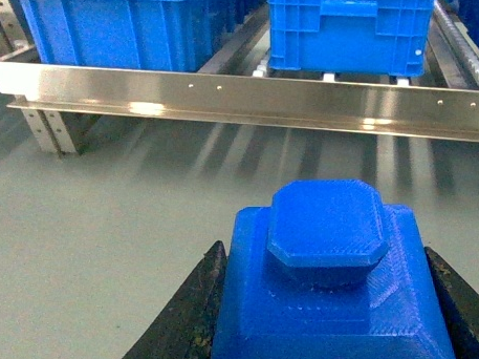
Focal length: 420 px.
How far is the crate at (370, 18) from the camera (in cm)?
77.4
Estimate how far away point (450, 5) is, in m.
1.402
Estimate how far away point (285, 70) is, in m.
0.916
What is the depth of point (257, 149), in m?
1.216
